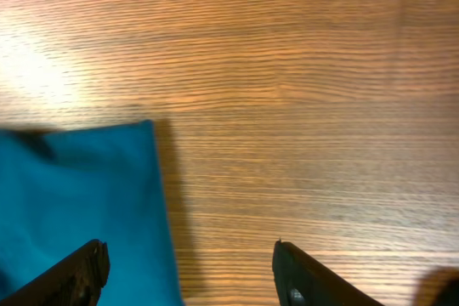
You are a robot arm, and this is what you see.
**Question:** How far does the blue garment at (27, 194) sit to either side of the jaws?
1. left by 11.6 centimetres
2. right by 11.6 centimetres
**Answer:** 1.

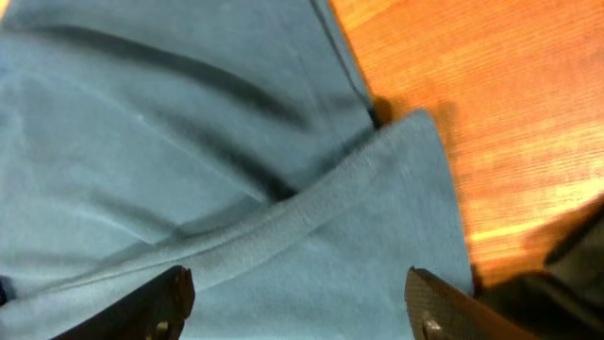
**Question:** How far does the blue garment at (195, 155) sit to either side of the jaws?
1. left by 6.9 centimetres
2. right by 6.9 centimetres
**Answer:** 1.

